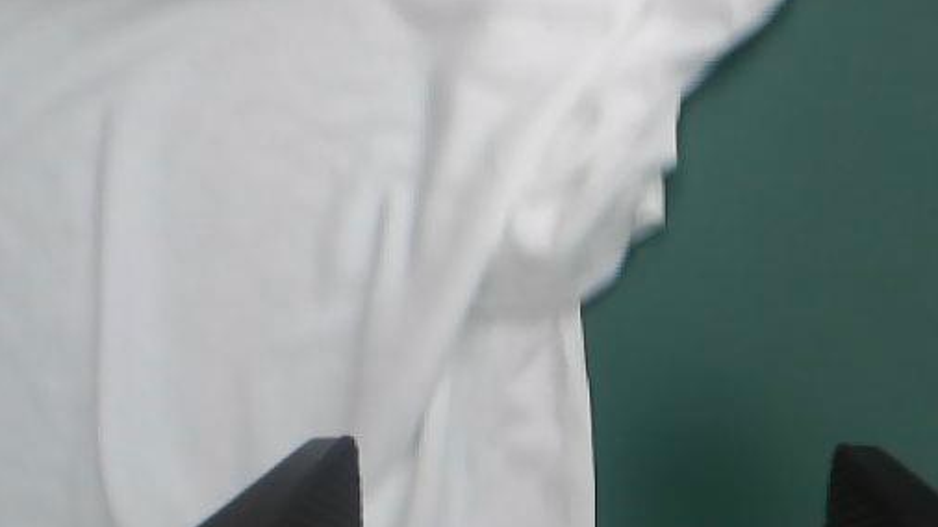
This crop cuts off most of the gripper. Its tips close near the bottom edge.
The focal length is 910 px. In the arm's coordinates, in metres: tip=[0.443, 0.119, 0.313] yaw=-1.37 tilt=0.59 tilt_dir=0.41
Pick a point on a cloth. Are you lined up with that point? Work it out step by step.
Cloth: at (336, 117)
Where the gripper would land: (663, 480)
Offset right in the image ~ -0.138 m
Offset up in the image ~ 0.145 m
Image right, in the arm's axes = (cos(yaw), sin(yaw)) = (cos(-1.37), sin(-1.37)) = (0.199, -0.980)
Image up, in the arm's axes = (-sin(yaw), cos(yaw)) = (0.980, 0.199)
Move = offset right * image right + offset up * image up = -0.138 * (0.199, -0.980) + 0.145 * (0.980, 0.199) = (0.115, 0.164) m
Target = tip + move = (0.443, 0.119) + (0.115, 0.164) = (0.558, 0.283) m
Distance to move = sqrt(0.115**2 + 0.164**2) = 0.200 m
Lined up (within 0.02 m)? 0.200 >= 0.02, so no
